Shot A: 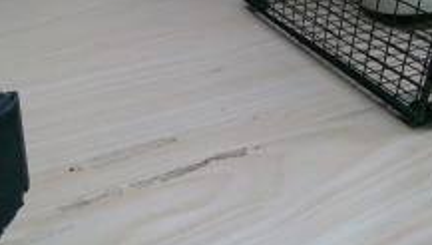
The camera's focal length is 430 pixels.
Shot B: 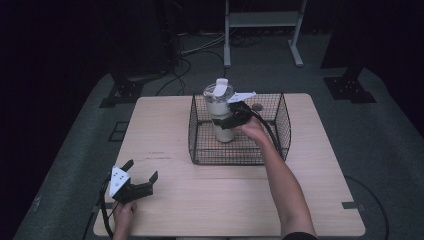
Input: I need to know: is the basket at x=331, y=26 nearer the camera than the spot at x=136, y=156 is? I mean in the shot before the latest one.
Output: No.
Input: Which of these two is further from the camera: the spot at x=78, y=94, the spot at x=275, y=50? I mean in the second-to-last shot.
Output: The spot at x=275, y=50.
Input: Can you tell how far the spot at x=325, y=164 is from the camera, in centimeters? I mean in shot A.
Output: 21.5 cm.
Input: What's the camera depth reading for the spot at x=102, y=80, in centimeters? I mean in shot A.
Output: 28.3 cm.
